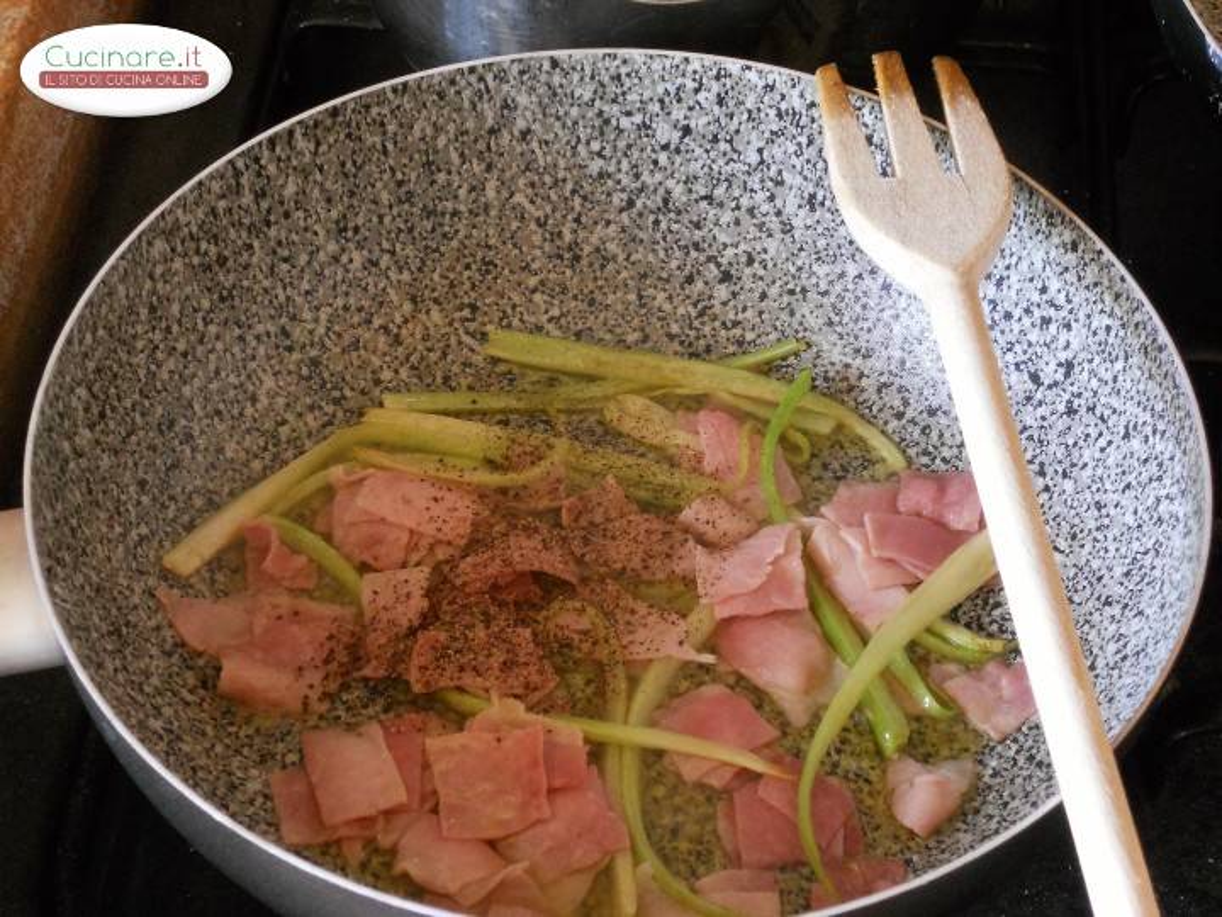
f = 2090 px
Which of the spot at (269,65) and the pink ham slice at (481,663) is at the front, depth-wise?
pink ham slice at (481,663)

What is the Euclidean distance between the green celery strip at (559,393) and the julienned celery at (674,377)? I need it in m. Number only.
0.032

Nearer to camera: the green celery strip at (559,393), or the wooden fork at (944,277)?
wooden fork

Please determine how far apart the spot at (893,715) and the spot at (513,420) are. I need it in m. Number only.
0.136

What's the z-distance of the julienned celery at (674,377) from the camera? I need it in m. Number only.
0.576

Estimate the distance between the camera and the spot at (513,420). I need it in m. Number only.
0.574

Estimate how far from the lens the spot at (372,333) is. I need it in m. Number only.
0.571

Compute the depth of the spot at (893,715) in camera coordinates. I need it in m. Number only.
0.512

